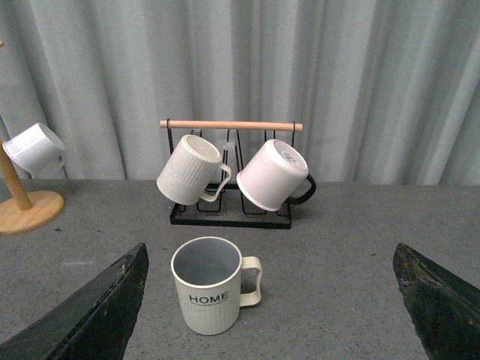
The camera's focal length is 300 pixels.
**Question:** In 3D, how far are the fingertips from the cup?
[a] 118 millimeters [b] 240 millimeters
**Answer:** [b]

